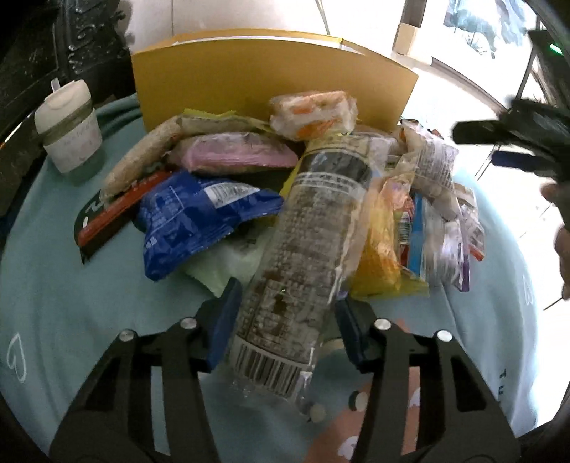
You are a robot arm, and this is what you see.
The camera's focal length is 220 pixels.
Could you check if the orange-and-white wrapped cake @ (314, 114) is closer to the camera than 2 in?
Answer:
No.
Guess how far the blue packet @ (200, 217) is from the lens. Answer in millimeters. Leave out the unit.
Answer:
109
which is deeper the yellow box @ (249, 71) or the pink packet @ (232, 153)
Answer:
yellow box
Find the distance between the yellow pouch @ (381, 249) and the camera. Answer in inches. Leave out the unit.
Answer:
4.3
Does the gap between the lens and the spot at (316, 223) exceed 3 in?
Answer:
Yes.
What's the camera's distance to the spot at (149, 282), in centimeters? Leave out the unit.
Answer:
12.7
